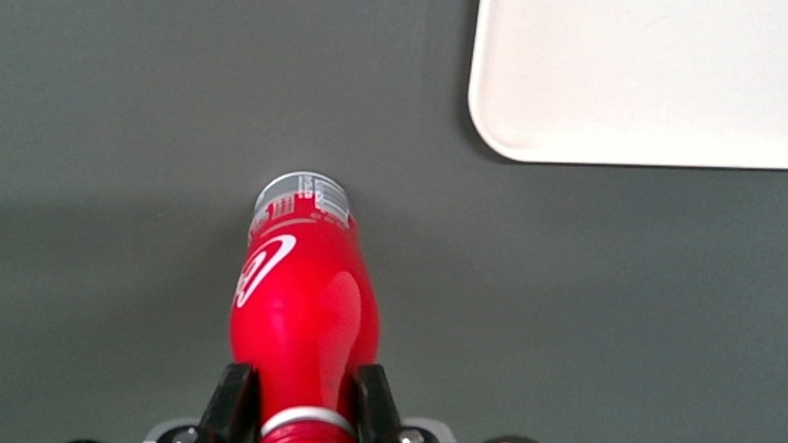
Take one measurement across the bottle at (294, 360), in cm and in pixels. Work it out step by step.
Real size ≈ 4.4 cm
Edges: (236, 360), (373, 360)
Size in the image = 373 - 236 = 137 px
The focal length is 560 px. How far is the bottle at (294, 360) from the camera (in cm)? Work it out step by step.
Distance = focal length · real size / size in the image = 560 · 4.4 / 137 = 18.0 cm
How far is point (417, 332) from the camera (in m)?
0.329
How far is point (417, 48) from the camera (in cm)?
27.5
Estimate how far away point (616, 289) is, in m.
0.337
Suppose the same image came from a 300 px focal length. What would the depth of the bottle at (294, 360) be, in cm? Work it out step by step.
Distance = focal length · real size / size in the image = 300 · 4.4 / 137 = 9.6 cm
